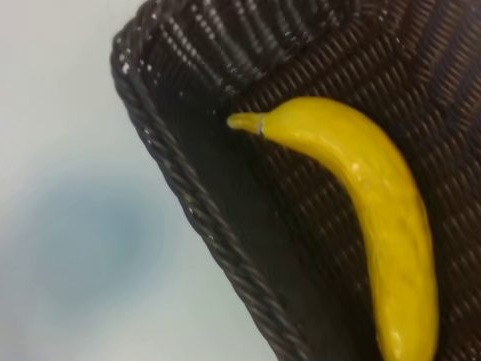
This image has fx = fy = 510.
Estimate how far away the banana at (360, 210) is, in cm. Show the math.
Real size ~ 16.0 cm
Endpoints: (290, 100), (437, 332)
Size in pixels = sqrt((437 - 290)**2 + (332 - 100)**2) = 275 px
Depth = focal length * real size / size in pixels = 510 * 16.0 / 275 = 29.7 cm
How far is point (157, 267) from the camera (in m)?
0.348
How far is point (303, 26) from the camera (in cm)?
33.7
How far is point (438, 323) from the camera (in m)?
0.295
